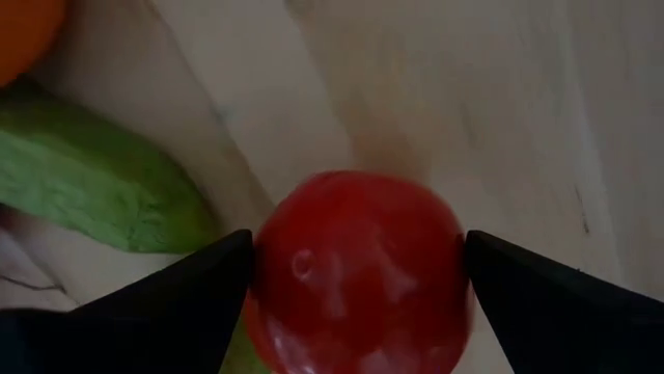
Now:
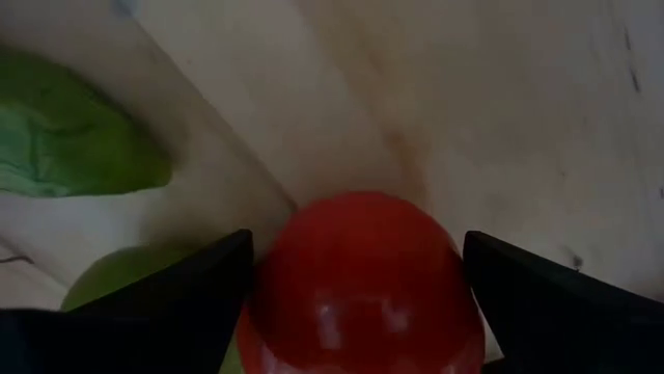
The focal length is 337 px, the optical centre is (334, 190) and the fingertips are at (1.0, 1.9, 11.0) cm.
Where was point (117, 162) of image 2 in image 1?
[188, 230]
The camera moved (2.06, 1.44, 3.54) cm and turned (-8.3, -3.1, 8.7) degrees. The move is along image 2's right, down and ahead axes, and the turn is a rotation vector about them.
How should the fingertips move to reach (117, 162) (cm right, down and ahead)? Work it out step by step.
Same point in image 1: (188, 230)
Lens distortion: small
Without the rotation = (188, 230) rotated by (8.3, 3.1, -8.7) degrees = (214, 200)
Disparity in x = 214 - 117 = 97 px
Pixels from centre = 214 - 334 = -120 px
Depth = (focal length * move right - pixels from centre * move ahead) / disparity = (337 * 2.06 - (-120) * 3.54) / 97 = (694.22 - (-424.8)) / 97 = 1119.02 / 97 = 11.5 cm
Right of the camera = (x - centre x) * depth / focal length = (117 - 334) * 11.5 / 337 = -7.4 cm
Down from the camera = (y - centre y) * depth / focal length = (162 - 190) * 11.5 / 337 = -1.0 cm
Offset = (right, down, depth) - fingertips = (-7.4, -1.0, 11.5) - (1.0, 1.9, 11.0) = (-8.4, -2.9, 0.5) cm
Between the fingers? no
